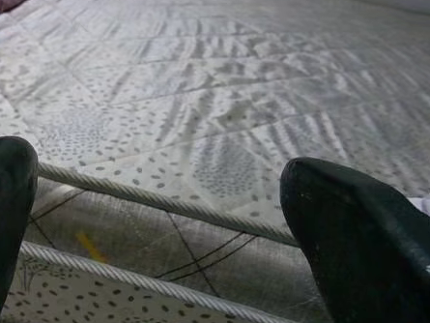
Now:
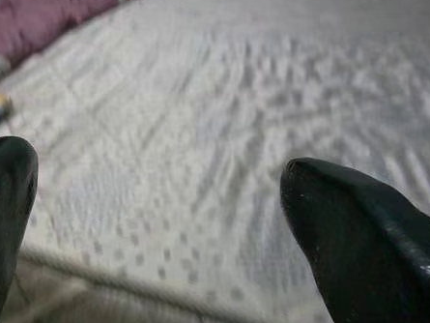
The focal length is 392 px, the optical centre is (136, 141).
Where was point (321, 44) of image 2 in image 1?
[260, 30]
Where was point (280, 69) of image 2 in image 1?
[226, 46]
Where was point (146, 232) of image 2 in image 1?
[121, 154]
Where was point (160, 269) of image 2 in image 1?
[135, 179]
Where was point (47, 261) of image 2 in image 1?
[40, 171]
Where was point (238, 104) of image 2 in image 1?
[191, 69]
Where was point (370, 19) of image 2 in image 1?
[300, 15]
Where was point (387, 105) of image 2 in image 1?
[309, 80]
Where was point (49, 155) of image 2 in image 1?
[30, 96]
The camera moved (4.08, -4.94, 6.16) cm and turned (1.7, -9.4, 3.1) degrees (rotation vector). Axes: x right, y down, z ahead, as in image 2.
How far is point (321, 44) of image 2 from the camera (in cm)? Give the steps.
In image 1: (260, 30)
Lens distortion: small
With the camera's turn undone = (260, 30) rotated by (-1.7, 9.4, -3.1) degrees = (327, 27)
Disparity in y = 27 - 44 = -17 px
Pixels from centre = 27 - 141 = -114 px
Depth = (focal length × move down - pixels from centre × move ahead) / disparity = (392 × (-4.94) - (-114) × 6.16) / (-17) = (-1936.48 - (-702.24)) / (-17) = -1234.24 / (-17) = 72.6 cm
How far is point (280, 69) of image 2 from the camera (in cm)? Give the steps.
In image 1: (226, 46)
Lens distortion: small
With the camera's turn undone = (226, 46) rotated by (-1.7, 9.4, -3.1) degrees = (291, 47)
Disparity in y = 47 - 69 = -22 px
Pixels from centre = 47 - 141 = -94 px
Depth = (focal length × move down - pixels from centre × move ahead) / disparity = (392 × (-4.94) - (-94) × 6.16) / (-22) = (-1936.48 - (-579.04)) / (-22) = -1357.44 / (-22) = 61.7 cm
